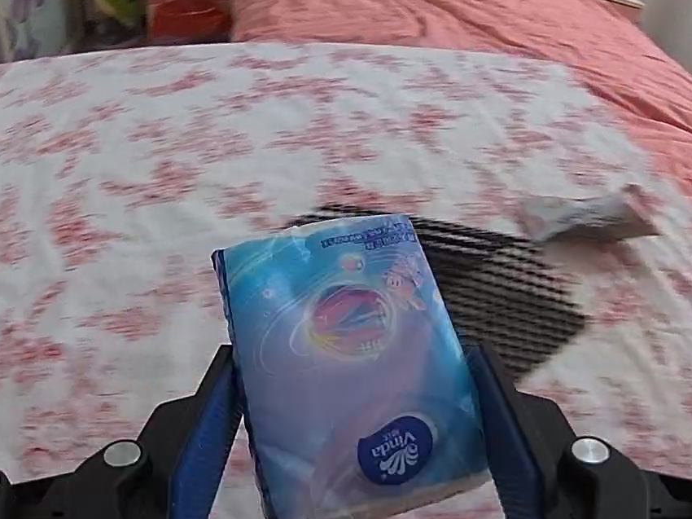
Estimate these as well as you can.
Operator: Report x, y, z in inches for the tissue pack, relative to the camera, with axes x right, y up, z backward.
Robot: [-0.1, -1.3, -4.1]
